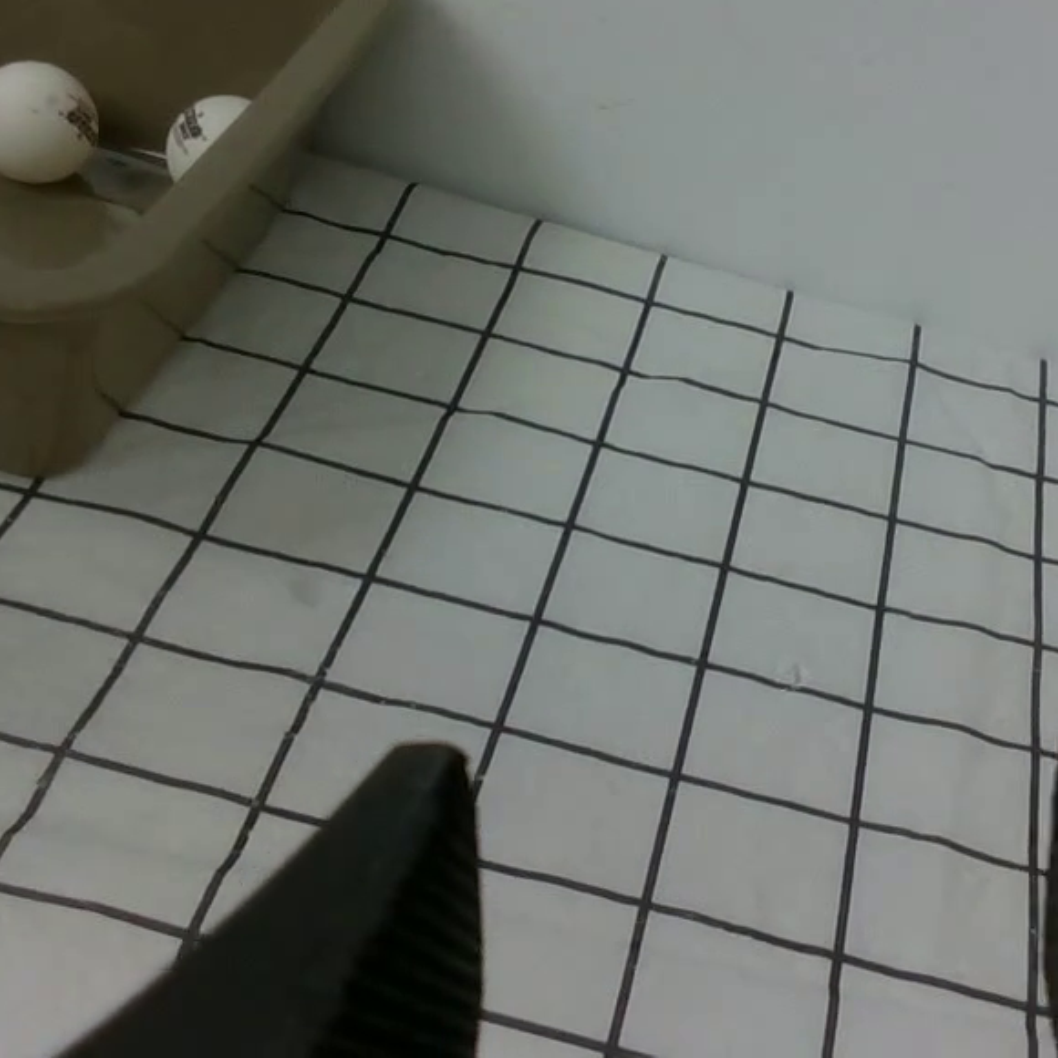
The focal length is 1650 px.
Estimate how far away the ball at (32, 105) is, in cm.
52.7
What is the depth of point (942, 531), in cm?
51.9
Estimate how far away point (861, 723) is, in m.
0.45
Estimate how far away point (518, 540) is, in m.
0.48
